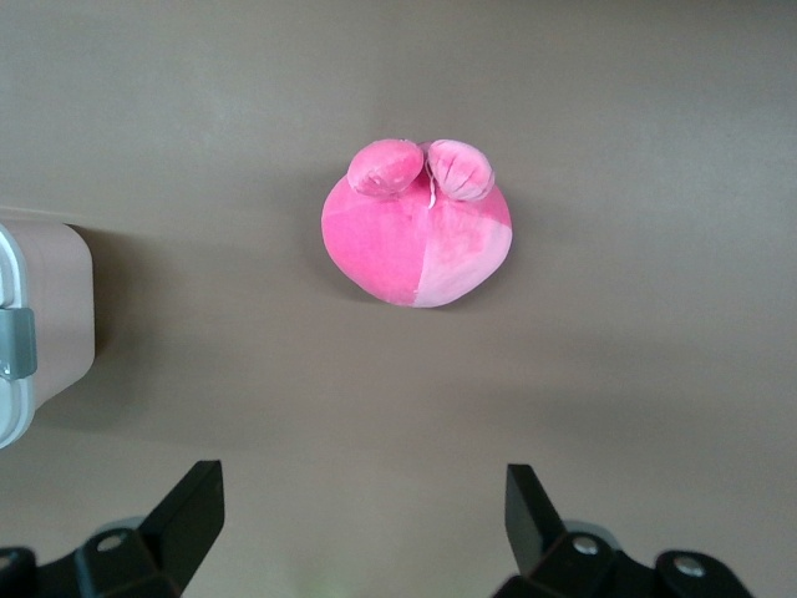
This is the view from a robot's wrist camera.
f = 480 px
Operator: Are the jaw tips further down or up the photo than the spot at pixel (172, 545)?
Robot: up
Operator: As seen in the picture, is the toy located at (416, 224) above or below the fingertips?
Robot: above
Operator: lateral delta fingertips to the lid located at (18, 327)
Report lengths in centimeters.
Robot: left 32.0 cm
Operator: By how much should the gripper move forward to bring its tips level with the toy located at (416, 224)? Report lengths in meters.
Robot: 0.247 m
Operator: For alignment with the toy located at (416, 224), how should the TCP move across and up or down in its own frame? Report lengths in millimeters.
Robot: right 25 mm, up 95 mm
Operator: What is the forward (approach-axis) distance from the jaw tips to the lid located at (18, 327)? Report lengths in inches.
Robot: 10.1 in
